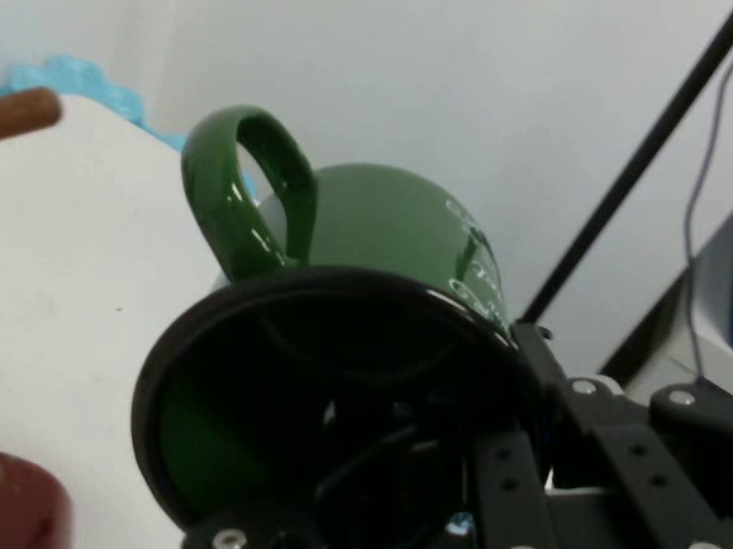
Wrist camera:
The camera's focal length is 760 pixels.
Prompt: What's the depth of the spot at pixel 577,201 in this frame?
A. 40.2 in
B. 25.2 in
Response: A. 40.2 in

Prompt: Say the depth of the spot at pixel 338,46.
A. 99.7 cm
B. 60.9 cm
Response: A. 99.7 cm

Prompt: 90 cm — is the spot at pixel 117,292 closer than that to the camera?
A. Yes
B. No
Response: A. Yes

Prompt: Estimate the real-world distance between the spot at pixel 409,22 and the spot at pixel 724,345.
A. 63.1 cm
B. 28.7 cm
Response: A. 63.1 cm

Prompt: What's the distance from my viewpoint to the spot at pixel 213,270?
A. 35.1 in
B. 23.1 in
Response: B. 23.1 in

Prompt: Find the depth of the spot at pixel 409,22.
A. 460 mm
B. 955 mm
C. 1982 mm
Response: B. 955 mm

